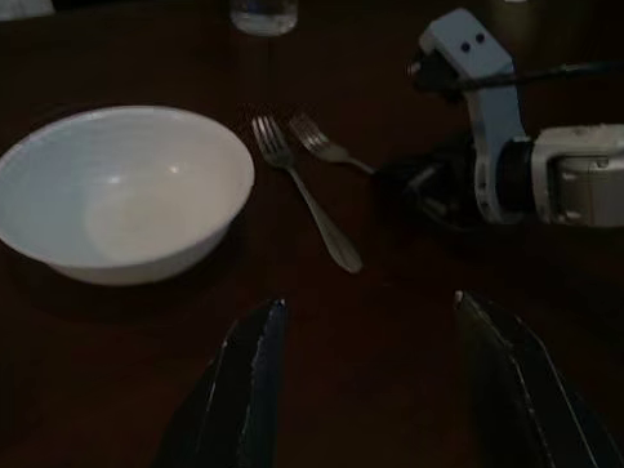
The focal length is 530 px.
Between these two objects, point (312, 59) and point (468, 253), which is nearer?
point (468, 253)

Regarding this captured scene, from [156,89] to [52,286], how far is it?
22.0 cm

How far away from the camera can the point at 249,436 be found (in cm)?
6.9

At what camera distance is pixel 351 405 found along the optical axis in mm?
263

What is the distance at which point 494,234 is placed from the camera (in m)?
0.350

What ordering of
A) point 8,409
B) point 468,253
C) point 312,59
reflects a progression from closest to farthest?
point 8,409 < point 468,253 < point 312,59

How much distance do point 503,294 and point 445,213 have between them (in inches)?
2.53

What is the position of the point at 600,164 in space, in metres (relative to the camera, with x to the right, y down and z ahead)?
(0.155, -0.037, 0.278)

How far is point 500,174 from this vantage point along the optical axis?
31.1 centimetres

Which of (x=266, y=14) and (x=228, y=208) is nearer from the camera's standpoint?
(x=228, y=208)

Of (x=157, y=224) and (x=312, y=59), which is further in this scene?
(x=312, y=59)

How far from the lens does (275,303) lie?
0.102m

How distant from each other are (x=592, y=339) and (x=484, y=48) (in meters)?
0.183

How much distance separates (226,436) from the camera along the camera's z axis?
2.64 inches

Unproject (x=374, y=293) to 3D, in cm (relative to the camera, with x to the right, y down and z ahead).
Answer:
(3.7, 3.6, 31.1)

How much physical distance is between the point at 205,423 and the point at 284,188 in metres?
0.309

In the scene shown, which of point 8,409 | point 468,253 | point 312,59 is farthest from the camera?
point 312,59

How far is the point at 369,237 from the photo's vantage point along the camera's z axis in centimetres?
34.3

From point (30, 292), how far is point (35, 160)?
8.9 cm

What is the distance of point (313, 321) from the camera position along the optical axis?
29.5cm

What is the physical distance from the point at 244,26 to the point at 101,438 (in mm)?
435

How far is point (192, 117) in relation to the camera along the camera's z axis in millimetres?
357

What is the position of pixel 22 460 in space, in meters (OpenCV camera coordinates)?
(-0.128, 0.101, 0.230)
